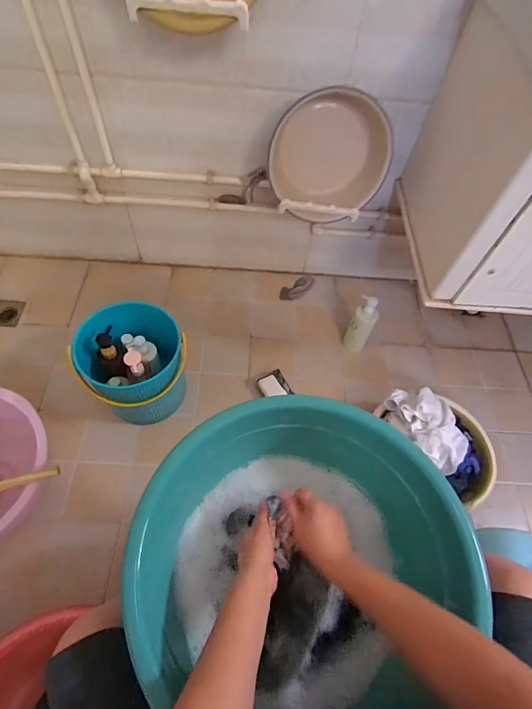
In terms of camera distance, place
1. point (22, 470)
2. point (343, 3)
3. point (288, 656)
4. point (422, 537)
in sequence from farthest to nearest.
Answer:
point (22, 470) → point (343, 3) → point (422, 537) → point (288, 656)

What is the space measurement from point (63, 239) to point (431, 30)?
120.9 centimetres

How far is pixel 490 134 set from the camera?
73.8 cm

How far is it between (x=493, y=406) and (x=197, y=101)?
1192 millimetres

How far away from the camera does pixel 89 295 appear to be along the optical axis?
4.241ft

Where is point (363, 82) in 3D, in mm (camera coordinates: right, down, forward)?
(227, -636, 931)

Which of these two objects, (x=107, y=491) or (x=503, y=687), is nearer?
(x=503, y=687)

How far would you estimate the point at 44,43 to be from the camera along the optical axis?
840mm

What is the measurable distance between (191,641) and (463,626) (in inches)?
13.06

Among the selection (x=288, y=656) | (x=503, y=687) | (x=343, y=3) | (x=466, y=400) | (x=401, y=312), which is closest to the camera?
(x=503, y=687)

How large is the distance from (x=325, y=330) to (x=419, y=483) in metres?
0.768

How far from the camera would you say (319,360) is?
1176 millimetres

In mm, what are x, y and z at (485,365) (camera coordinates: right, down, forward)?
(720, 42, 1257)

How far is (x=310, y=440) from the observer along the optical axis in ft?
1.968

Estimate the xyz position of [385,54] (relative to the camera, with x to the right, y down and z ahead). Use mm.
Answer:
(265, -668, 893)

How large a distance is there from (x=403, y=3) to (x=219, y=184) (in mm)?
563

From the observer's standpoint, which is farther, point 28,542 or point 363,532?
point 28,542

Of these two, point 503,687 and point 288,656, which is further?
point 288,656

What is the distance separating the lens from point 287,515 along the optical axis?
20.14 inches

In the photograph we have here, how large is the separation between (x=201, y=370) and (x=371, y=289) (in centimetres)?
68.9

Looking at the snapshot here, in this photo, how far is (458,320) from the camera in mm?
1351

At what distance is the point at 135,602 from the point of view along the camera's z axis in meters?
0.400

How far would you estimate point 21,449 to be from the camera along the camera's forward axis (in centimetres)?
91.5
